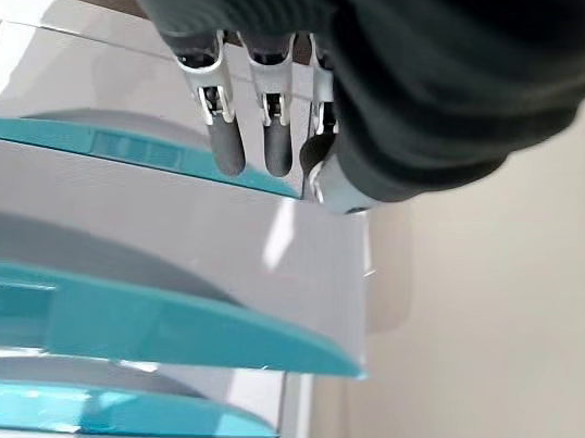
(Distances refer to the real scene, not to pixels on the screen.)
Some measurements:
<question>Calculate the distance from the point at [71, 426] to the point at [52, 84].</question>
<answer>43.0 cm.</answer>
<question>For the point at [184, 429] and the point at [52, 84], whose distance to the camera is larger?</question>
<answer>The point at [52, 84].</answer>
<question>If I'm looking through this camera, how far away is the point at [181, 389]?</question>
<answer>32.7 cm.</answer>
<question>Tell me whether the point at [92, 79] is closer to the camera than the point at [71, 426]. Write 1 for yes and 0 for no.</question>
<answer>0</answer>
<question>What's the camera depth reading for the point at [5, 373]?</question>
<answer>30.3 cm.</answer>
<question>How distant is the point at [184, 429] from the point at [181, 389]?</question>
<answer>3.5 cm.</answer>
